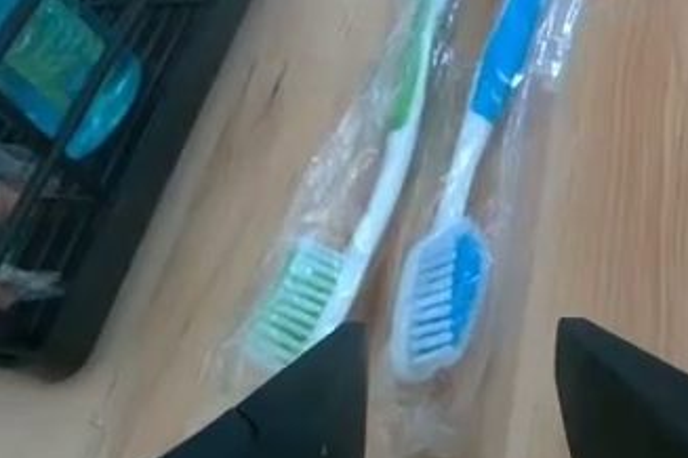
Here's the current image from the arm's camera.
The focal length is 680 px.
Input: Working up from the photo's lower edge, would the blue toothbrush seen at (444,288) be met sooner than the green toothbrush seen at (394,167)?
Output: yes
Input: Suppose you tipped the photo onto its side so its top edge faced right. Which of the blue toothbrush seen at (444,288) or the green toothbrush seen at (394,167) would sit nearer the right edge?
Output: the green toothbrush
